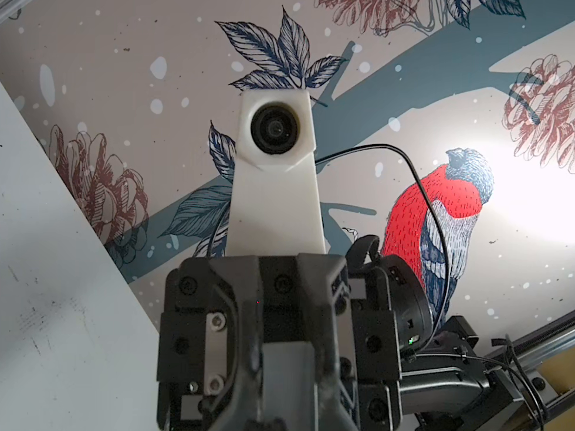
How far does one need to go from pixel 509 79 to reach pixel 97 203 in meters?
0.749

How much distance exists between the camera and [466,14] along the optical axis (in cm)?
65.6

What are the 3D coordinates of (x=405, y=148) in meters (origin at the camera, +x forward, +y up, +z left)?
(0.706, 0.110, -0.202)

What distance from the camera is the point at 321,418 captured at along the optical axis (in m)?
0.119

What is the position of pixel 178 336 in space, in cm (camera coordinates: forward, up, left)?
(16.9, -4.9, 4.8)

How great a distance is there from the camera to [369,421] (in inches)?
6.14

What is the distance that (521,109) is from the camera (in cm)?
69.7

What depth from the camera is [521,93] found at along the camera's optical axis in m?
0.690

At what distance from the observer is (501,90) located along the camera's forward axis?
68.7 centimetres

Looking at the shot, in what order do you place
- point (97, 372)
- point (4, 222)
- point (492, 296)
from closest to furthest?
1. point (4, 222)
2. point (97, 372)
3. point (492, 296)

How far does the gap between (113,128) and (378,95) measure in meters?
0.467

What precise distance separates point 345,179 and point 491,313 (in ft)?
1.305

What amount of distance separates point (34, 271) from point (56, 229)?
0.318 feet

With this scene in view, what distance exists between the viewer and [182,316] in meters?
0.169

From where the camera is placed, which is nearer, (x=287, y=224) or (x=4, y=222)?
(x=287, y=224)

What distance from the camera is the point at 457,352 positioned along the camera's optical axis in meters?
0.397

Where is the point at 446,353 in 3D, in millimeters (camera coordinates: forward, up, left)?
(386, -121, -148)

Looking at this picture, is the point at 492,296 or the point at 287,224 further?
the point at 492,296

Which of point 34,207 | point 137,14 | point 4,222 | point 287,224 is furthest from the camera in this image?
point 137,14

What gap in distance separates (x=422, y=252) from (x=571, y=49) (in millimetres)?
390

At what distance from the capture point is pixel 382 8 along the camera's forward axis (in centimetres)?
65.3

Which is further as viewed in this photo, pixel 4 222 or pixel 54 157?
pixel 54 157

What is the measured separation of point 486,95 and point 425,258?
0.286m
